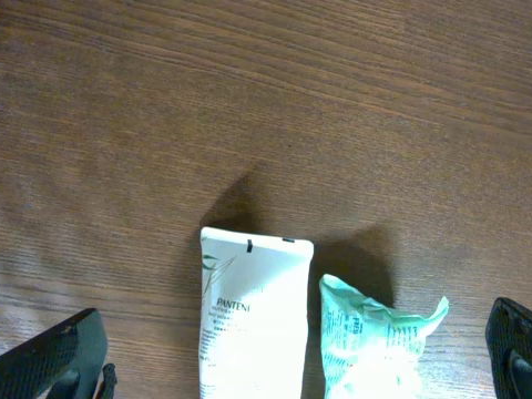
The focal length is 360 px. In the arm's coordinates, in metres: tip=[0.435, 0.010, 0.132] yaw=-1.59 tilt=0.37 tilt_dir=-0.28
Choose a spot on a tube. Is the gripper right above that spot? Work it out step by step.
Tube: pixel (256, 265)
Where the gripper would land: (266, 241)
Offset right in the picture: about -0.006 m
Offset up in the picture: about -0.013 m
Picture right, in the arm's axes = (cos(yaw), sin(yaw)) = (cos(-1.59), sin(-1.59)) = (-0.019, -1.000)
Picture up, in the arm's axes = (-sin(yaw), cos(yaw)) = (1.000, -0.019)
Move = offset right * picture right + offset up * picture up = -0.006 * (-0.019, -1.000) + (-0.013) * (1.000, -0.019) = (-0.013, 0.006) m
Goal = tip + move = (0.435, 0.010) + (-0.013, 0.006) = (0.422, 0.016) m
Distance to move = sqrt((-0.013)^2 + 0.006^2) = 0.014 m
Lined up (within 0.02 m)? 0.014 < 0.02, so yes
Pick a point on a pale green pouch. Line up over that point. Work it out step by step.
Pale green pouch: pixel (374, 336)
Where the gripper would land: (266, 241)
Offset right in the picture: about 0.060 m
Offset up in the picture: about -0.052 m
Picture right, in the arm's axes = (cos(yaw), sin(yaw)) = (cos(-1.59), sin(-1.59)) = (-0.019, -1.000)
Picture up, in the arm's axes = (-sin(yaw), cos(yaw)) = (1.000, -0.019)
Move = offset right * picture right + offset up * picture up = 0.060 * (-0.019, -1.000) + (-0.052) * (1.000, -0.019) = (-0.053, -0.059) m
Goal = tip + move = (0.435, 0.010) + (-0.053, -0.059) = (0.382, -0.049) m
Distance to move = sqrt((-0.053)^2 + (-0.059)^2) = 0.079 m
Lined up already (within 0.02 m)? 0.079 >= 0.02, so no
